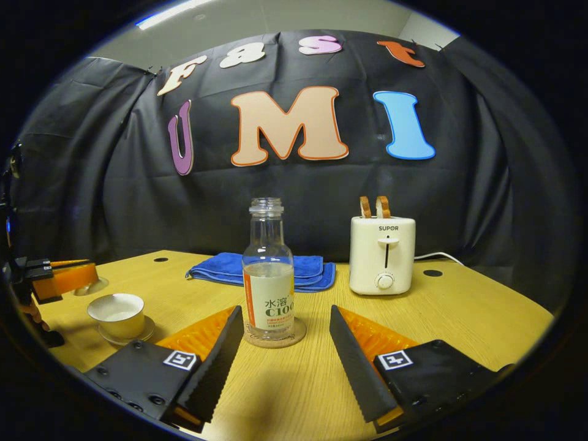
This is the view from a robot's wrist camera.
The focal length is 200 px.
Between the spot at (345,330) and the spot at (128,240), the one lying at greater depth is the spot at (128,240).
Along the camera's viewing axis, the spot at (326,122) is 523mm out.
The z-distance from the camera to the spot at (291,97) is 537mm.
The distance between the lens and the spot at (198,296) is 337mm.
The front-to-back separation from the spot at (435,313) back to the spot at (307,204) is 348mm.
